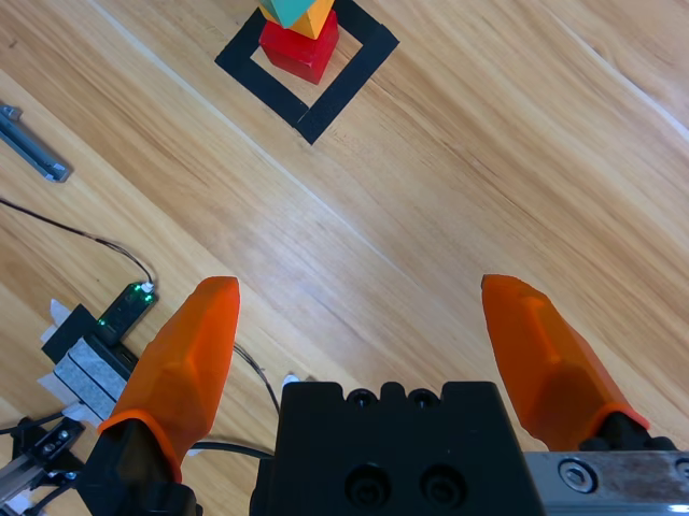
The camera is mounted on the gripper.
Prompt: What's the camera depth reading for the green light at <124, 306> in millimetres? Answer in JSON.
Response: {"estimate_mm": 341}

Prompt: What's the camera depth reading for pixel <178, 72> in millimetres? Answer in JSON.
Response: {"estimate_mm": 333}

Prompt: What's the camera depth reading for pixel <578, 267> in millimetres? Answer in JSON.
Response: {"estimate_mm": 326}

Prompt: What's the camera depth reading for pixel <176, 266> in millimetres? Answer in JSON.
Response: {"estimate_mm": 348}

